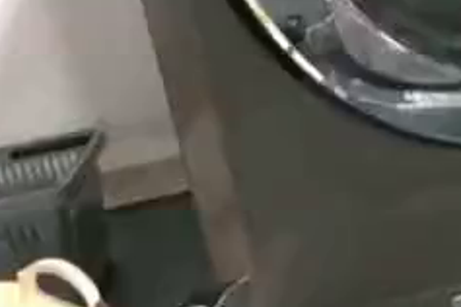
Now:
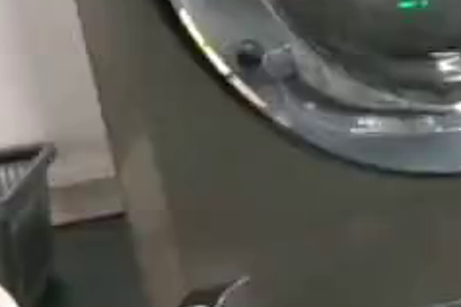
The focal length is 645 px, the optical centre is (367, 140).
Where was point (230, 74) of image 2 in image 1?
[290, 49]
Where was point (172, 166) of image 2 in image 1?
[236, 145]
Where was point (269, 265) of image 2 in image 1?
[332, 240]
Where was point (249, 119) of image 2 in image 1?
[310, 93]
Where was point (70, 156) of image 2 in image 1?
[119, 142]
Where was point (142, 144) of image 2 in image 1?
[207, 125]
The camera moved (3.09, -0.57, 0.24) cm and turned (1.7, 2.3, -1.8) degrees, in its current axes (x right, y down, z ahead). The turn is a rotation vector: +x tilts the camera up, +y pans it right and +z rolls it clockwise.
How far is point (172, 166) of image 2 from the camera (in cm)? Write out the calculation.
In image 1: (236, 145)
Lens distortion: small
Corrected for the turn = (236, 145) rotated by (-1.7, -2.3, 1.8) degrees = (208, 160)
Shift in x = 208 - 172 = 36 px
Pixels from centre = 208 - 367 = -159 px
Depth = (focal length * move right - pixels from centre * move ahead) / shift = (645 * 3.09 - (-159) * 0.24) / 36 = (1993.05 - (-38.16)) / 36 = 2031.21 / 36 = 56.4 cm
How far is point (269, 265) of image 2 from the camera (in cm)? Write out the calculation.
In image 1: (332, 240)
Lens distortion: small
Corrected for the turn = (332, 240) rotated by (-1.7, -2.3, 1.8) degrees = (302, 258)
Shift in x = 302 - 269 = 33 px
Pixels from centre = 302 - 367 = -65 px
Depth = (focal length * move right - pixels from centre * move ahead) / shift = (645 * 3.09 - (-65) * 0.24) / 33 = (1993.05 - (-15.6)) / 33 = 2008.65 / 33 = 60.9 cm
